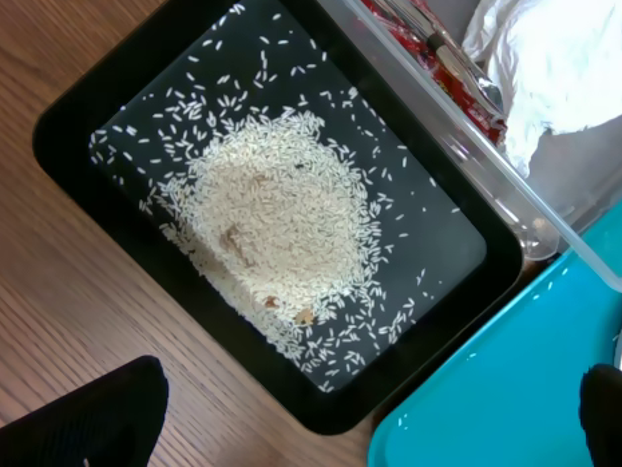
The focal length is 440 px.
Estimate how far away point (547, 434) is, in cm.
34.1
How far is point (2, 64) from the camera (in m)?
0.285
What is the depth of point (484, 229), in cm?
31.3
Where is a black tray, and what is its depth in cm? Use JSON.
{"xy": [114, 83], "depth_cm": 27.1}
